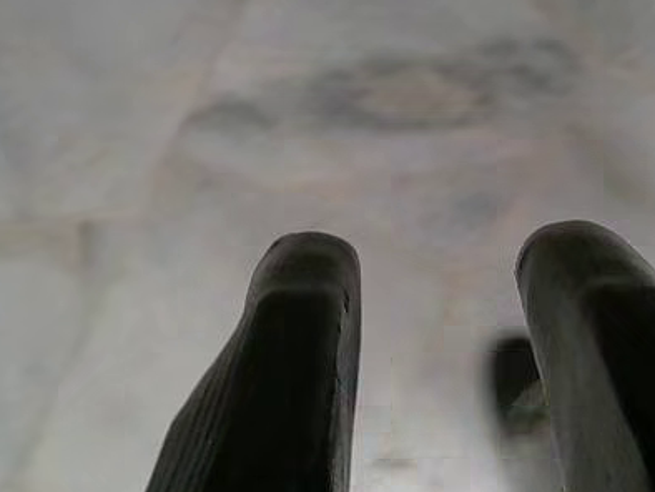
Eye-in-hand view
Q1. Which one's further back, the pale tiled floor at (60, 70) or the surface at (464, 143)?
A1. I think the pale tiled floor at (60, 70).

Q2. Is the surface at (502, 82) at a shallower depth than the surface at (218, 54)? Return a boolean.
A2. true

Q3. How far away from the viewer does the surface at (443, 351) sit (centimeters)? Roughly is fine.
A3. Maybe 61 cm.

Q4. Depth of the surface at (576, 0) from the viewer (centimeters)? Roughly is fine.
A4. It's roughly 59 cm from the lens.

